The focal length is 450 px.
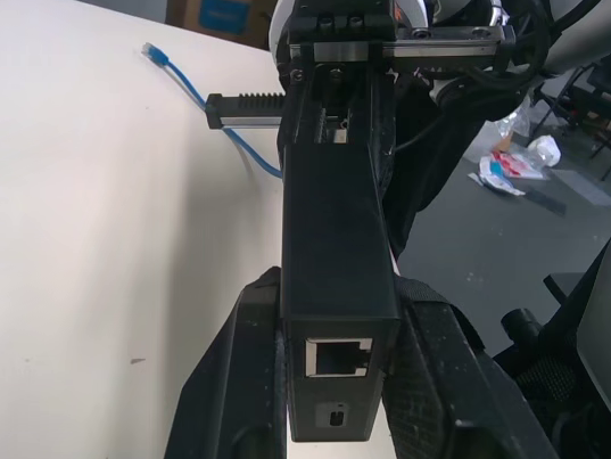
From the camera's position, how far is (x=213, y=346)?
70mm

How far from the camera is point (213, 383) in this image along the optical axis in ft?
0.21

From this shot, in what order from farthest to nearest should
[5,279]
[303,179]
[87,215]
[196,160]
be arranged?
[196,160]
[87,215]
[5,279]
[303,179]

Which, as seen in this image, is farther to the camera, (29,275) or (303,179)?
(29,275)

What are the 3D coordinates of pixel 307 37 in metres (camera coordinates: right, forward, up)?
(0.001, 0.150, 0.063)

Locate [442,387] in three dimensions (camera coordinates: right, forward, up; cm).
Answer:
(1.9, 6.1, -2.2)

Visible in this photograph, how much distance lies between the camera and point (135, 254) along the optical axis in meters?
0.26

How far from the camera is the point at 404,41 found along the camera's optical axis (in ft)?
0.53

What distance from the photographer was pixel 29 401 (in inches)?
7.00

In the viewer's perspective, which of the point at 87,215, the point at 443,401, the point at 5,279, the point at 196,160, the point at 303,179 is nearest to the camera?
the point at 443,401

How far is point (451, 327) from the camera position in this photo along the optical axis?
7.2 cm

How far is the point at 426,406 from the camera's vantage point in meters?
0.06

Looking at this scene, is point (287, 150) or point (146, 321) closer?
point (287, 150)

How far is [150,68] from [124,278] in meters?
0.28

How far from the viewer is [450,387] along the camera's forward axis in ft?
0.20

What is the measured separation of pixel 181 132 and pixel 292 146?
0.942 feet

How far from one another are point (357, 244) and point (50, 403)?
16.7 centimetres

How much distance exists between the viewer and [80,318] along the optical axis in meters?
0.21

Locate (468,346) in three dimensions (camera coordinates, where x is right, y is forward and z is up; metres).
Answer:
(0.024, 0.068, -0.018)

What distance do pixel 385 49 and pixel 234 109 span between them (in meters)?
0.10

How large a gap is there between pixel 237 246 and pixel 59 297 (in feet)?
0.35

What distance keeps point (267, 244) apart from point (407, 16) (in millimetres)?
161
